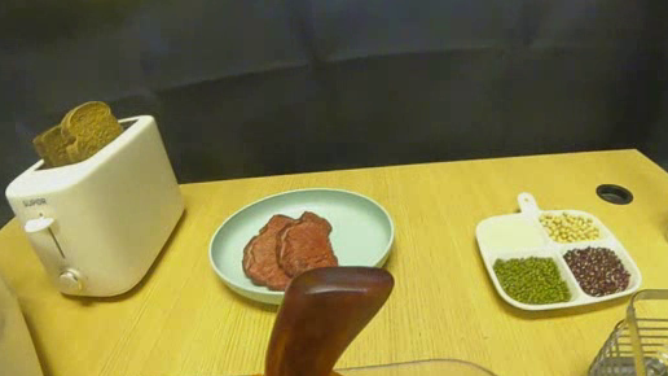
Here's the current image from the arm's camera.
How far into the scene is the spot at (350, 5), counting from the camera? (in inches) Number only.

22.9

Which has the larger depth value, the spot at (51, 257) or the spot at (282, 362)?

spot at (51, 257)

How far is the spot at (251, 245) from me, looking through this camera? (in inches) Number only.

18.1

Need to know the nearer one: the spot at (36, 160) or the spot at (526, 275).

spot at (526, 275)

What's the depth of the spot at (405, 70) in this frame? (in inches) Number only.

24.5

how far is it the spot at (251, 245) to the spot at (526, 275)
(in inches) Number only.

11.6

